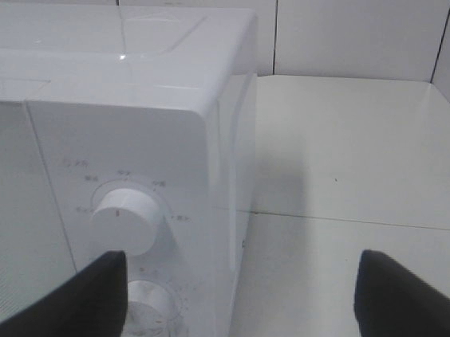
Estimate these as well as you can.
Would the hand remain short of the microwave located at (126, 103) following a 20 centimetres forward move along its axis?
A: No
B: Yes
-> A
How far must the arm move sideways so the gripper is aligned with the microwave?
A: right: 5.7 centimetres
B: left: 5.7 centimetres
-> B
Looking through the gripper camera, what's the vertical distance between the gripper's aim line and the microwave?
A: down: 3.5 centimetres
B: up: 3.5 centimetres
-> B
